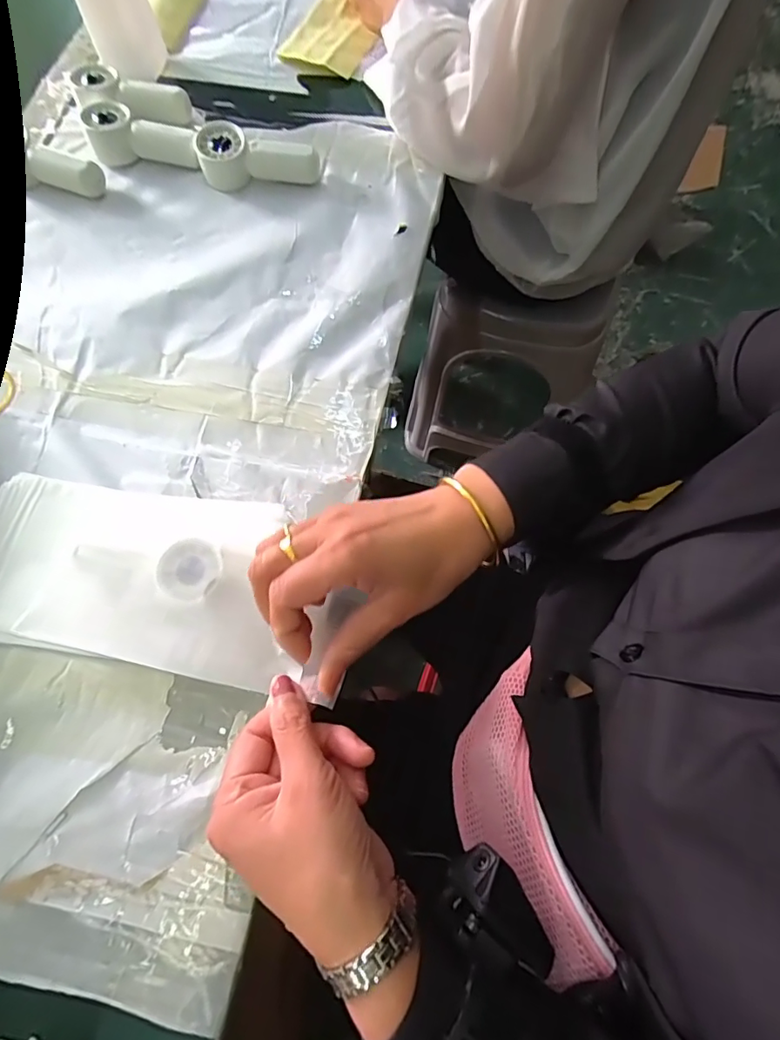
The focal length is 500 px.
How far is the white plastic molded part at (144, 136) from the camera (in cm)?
47.8
